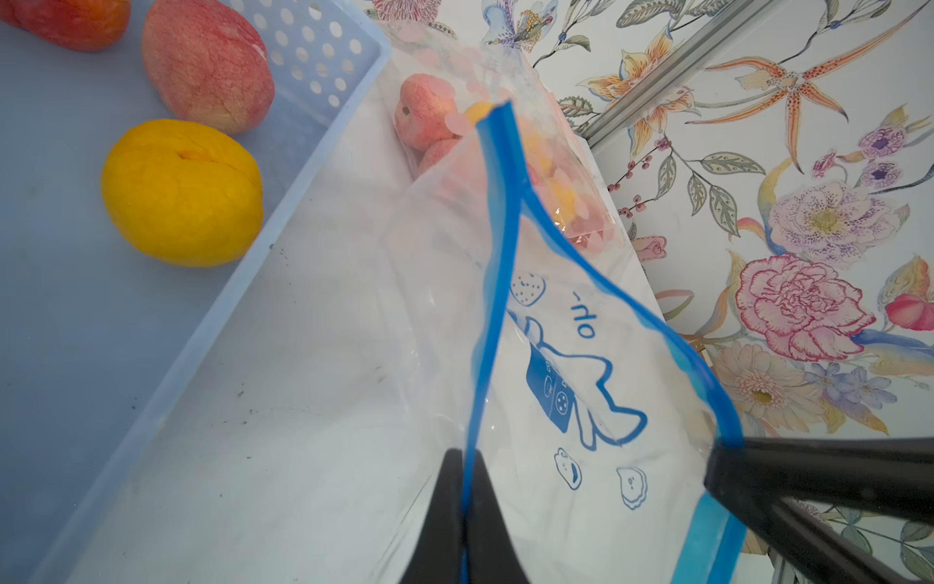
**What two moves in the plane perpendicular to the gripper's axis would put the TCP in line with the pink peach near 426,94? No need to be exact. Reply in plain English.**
The sideways and vertical offset from the gripper's axis to the pink peach near 426,94 is 3 cm left and 10 cm up.

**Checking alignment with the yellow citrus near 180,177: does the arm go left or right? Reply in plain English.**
For alignment with the yellow citrus near 180,177, the direction of travel is left.

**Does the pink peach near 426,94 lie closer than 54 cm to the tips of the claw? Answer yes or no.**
yes

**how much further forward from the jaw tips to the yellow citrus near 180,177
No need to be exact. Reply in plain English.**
Counting only the direction the gripper points, the yellow citrus near 180,177 is ahead of the jaw tips by 8 cm.

